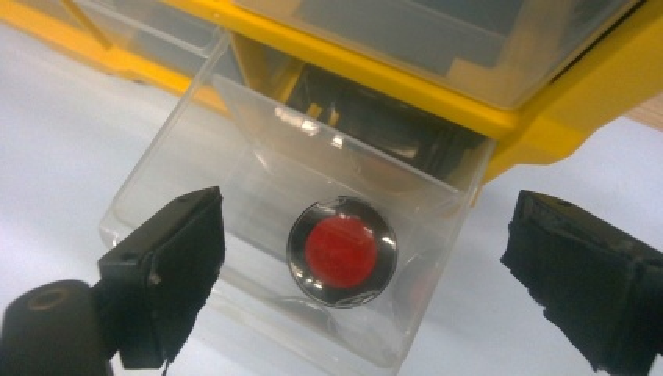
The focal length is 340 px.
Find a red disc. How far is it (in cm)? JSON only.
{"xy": [341, 248], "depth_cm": 19.0}
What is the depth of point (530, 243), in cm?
8.5
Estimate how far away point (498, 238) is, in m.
0.228
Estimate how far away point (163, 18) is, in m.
0.150
